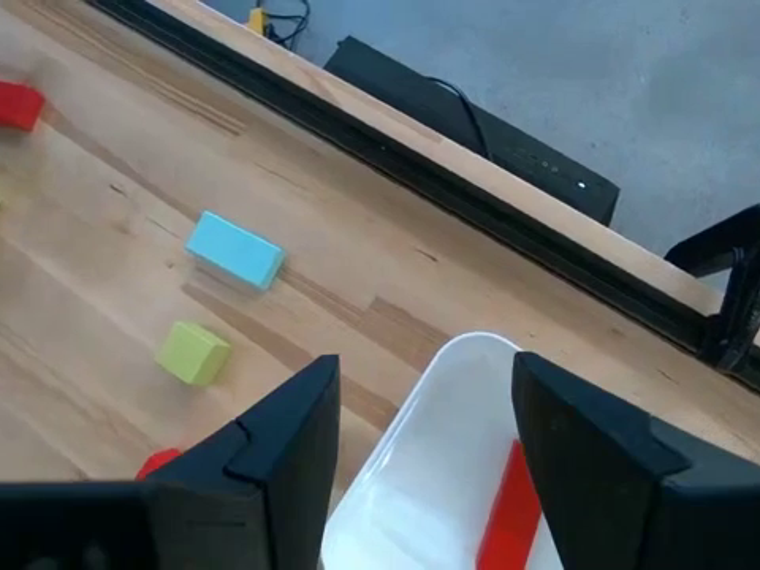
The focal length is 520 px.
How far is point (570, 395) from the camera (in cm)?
8.2
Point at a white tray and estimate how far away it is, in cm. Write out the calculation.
Location: (407, 523)
Edge pixels: (379, 442), (498, 479)
Span in pixels = √((498 - 379)² + (479 - 442)²) = 125 px
True span ≈ 7.7 cm
Distance = focal length · true span / span in pixels = 520 · 7.7 / 125 = 32.0 cm
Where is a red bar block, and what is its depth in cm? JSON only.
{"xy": [505, 547], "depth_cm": 29.7}
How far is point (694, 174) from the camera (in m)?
1.189
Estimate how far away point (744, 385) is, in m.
0.309
